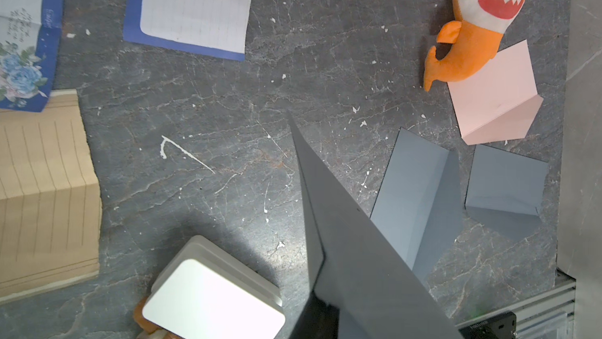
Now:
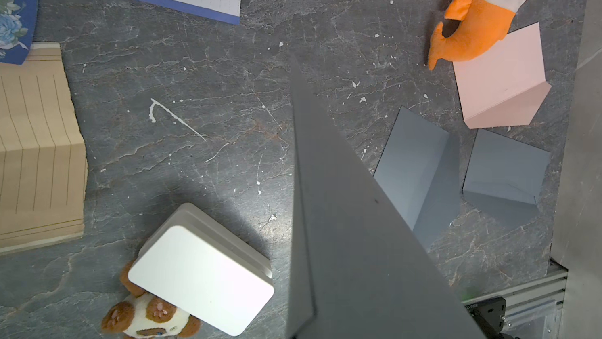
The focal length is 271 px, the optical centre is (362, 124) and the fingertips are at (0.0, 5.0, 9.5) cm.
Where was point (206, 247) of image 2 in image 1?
[217, 279]
